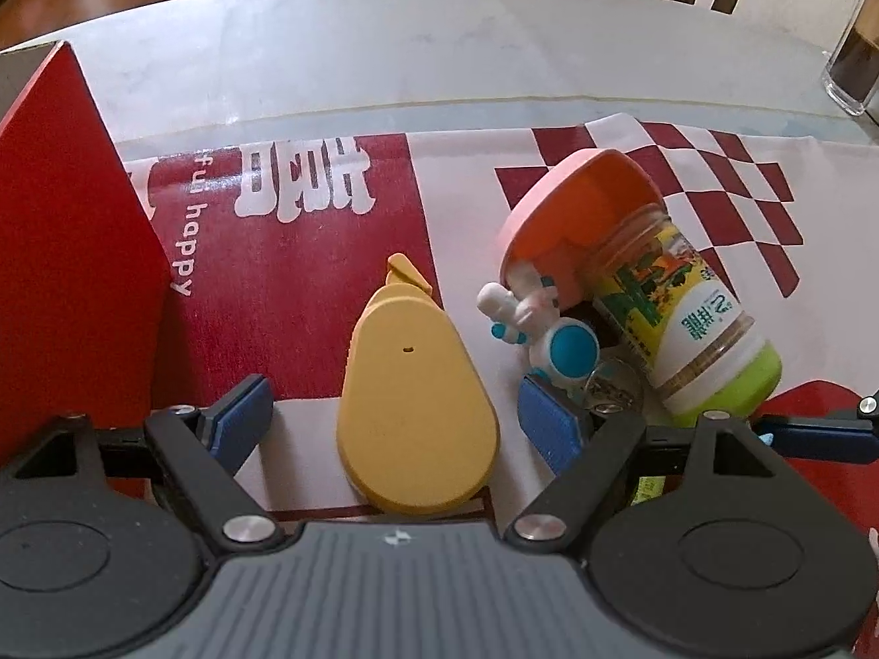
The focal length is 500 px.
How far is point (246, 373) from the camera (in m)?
0.165
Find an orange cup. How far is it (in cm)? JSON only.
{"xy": [573, 214], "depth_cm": 15.6}
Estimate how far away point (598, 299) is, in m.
0.164
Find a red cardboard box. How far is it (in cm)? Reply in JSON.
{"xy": [24, 253], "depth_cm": 8.7}
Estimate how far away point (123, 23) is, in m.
0.315
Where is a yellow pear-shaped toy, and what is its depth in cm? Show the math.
Pixel: (411, 399)
Edges: (337, 423), (472, 360)
Size in pixels = √((472 − 337)² + (423 − 360)²) = 149 px
Actual size ≈ 4.6 cm
Distance from the camera = focal length × actual size / size in pixels = 500 × 4.6 / 149 = 15.4 cm
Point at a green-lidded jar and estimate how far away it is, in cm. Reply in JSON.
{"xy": [686, 326], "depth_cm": 13.8}
